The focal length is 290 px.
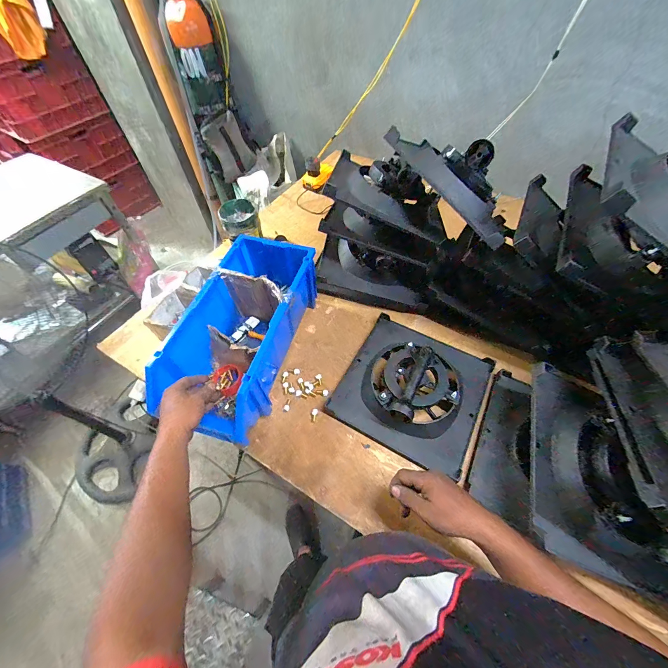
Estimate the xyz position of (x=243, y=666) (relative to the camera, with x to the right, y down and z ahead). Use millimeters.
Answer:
(-254, 935, 827)

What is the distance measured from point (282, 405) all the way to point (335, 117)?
3.907 ft

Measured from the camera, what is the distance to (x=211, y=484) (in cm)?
130.3

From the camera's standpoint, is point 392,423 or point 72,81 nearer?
point 392,423

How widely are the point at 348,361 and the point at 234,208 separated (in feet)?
1.967

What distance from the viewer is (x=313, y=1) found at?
38.23 inches

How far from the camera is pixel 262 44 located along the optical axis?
1133mm

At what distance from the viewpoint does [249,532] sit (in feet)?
4.004

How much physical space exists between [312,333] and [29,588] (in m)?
1.530

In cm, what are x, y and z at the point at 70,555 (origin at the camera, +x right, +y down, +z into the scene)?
(-106.1, 89.0, 118.6)

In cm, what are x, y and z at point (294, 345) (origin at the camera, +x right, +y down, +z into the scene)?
(-10.2, 2.9, 76.3)

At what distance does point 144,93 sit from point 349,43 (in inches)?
44.39

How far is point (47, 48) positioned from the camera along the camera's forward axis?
1.573 m

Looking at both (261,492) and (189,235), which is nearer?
(261,492)

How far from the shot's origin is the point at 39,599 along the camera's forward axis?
1.123 metres

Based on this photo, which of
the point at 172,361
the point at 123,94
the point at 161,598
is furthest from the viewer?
the point at 123,94

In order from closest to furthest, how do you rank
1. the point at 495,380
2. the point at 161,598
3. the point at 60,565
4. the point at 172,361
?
the point at 161,598
the point at 172,361
the point at 495,380
the point at 60,565

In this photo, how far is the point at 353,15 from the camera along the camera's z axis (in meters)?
0.932

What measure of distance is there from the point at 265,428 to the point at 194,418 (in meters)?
0.195

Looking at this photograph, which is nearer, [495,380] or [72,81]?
[495,380]

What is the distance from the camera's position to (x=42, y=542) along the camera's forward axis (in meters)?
1.204

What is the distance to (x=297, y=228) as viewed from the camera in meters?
1.043

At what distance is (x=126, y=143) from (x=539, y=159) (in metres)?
2.481
